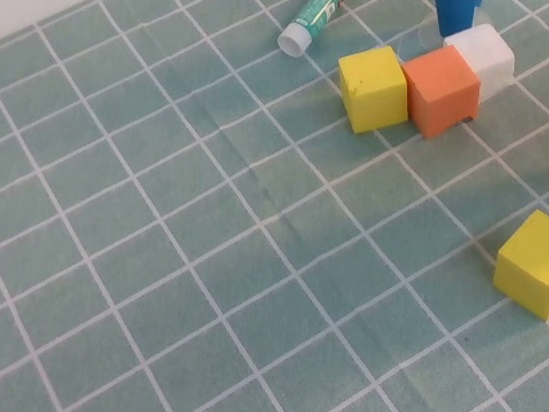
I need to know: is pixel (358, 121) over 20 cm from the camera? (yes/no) yes
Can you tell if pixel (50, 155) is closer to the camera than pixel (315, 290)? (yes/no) no
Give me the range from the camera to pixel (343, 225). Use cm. I'd say 47.7 cm.
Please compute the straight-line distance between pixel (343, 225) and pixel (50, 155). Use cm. It comes to 20.0 cm.
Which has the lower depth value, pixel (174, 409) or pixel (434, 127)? Pixel (174, 409) is closer to the camera.
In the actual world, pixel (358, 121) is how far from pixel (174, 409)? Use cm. Roughly 20.5 cm in a straight line.
